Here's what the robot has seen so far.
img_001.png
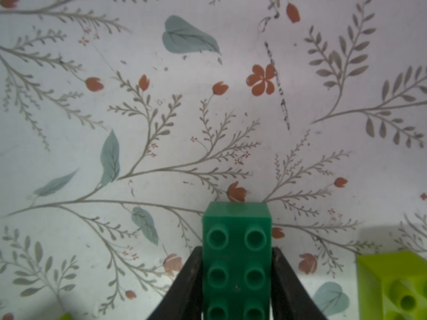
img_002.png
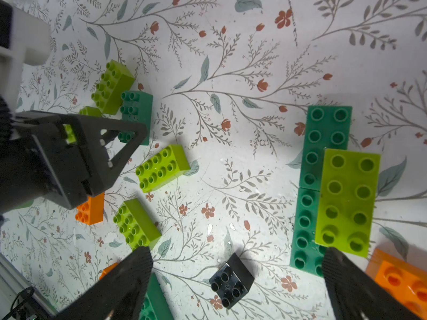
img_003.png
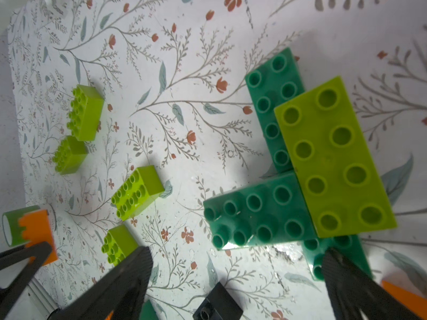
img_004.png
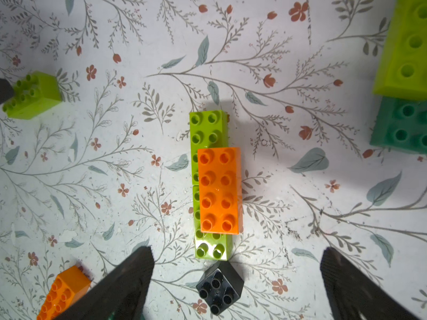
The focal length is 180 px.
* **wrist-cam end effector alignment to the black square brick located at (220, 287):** left by 1.7 cm, down by 8.8 cm
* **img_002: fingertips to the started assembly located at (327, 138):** 10.2 cm
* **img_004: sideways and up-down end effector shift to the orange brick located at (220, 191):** left by 1.5 cm, up by 0.2 cm
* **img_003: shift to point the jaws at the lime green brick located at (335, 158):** right by 4.3 cm, up by 5.2 cm
